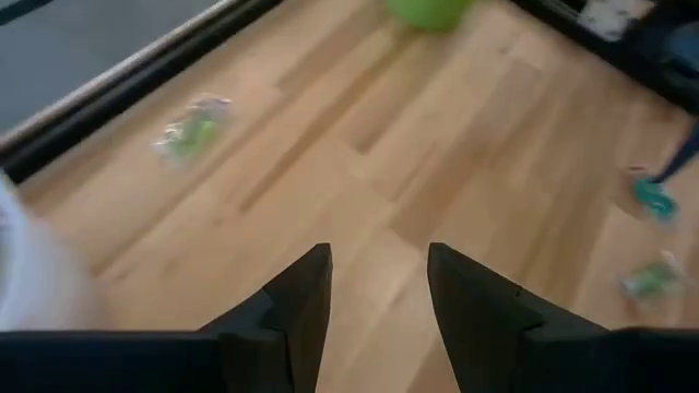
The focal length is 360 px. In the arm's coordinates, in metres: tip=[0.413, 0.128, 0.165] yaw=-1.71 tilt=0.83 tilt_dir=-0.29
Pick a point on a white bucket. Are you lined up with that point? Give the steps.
White bucket: at (49, 295)
Going straight down, the gripper lands at: (328, 330)
Gap right in the picture: about -0.153 m
Gap up in the picture: about 0.006 m
Picture right, in the arm's axes = (cos(yaw), sin(yaw)) = (cos(-1.71), sin(-1.71)) = (-0.139, -0.990)
Picture up, in the arm's axes = (-sin(yaw), cos(yaw)) = (0.990, -0.139)
Move = gap right * picture right + gap up * picture up = -0.153 * (-0.139, -0.990) + 0.006 * (0.990, -0.139) = (0.027, 0.151) m
Goal = tip + move = (0.413, 0.128) + (0.027, 0.151) = (0.440, 0.279) m
Length of the move = sqrt(0.027^2 + 0.151^2) = 0.153 m
Lined up (within 0.02 m)? 0.153 >= 0.02, so no
